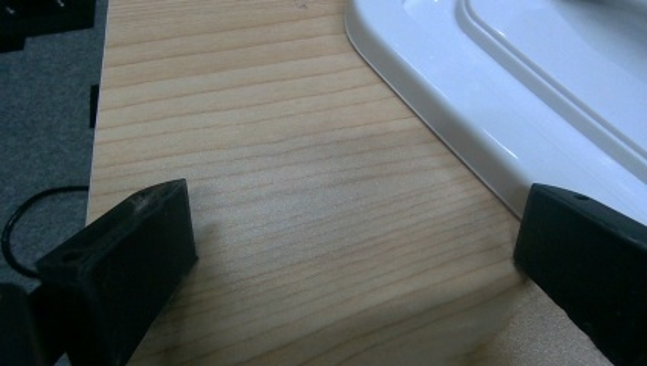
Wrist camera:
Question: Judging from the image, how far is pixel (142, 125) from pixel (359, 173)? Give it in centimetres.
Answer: About 8.0 cm

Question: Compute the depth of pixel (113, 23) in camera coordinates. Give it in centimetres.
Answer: About 14.0 cm

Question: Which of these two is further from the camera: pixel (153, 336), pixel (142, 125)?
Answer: Pixel (142, 125)

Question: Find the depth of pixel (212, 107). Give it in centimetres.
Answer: About 12.3 cm

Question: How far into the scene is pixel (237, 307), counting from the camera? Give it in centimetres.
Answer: About 9.4 cm

